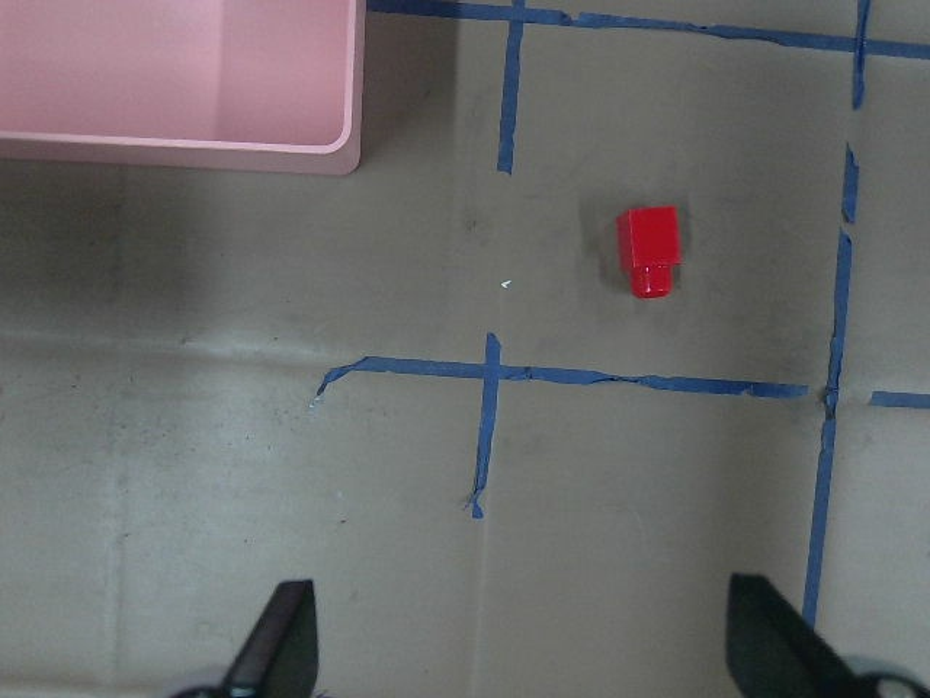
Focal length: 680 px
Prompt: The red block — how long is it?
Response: 58 millimetres.

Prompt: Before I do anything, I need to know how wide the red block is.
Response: 38 millimetres.

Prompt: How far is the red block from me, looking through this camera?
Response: 427 millimetres.

